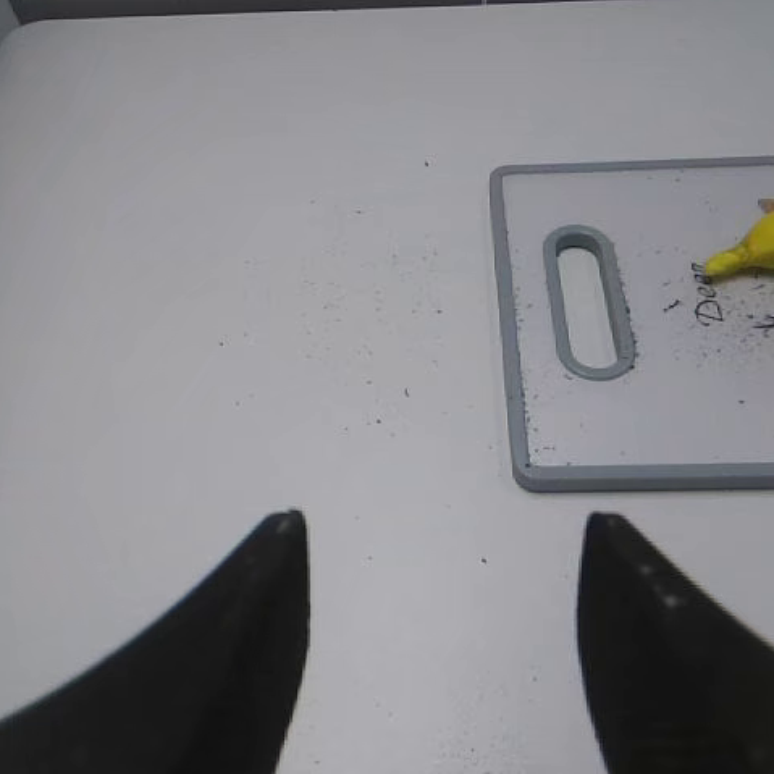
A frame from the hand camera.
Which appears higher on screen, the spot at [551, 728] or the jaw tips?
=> In the camera image, the jaw tips appear higher than the spot at [551, 728].
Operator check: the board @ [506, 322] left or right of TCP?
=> Pretty sure it's right.
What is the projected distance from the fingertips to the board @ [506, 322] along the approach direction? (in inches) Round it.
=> 12 in in the pointing direction.
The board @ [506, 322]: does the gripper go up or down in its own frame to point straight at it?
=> The gripper should go down.
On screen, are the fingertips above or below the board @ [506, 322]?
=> The fingertips appear below the board @ [506, 322] in the image.
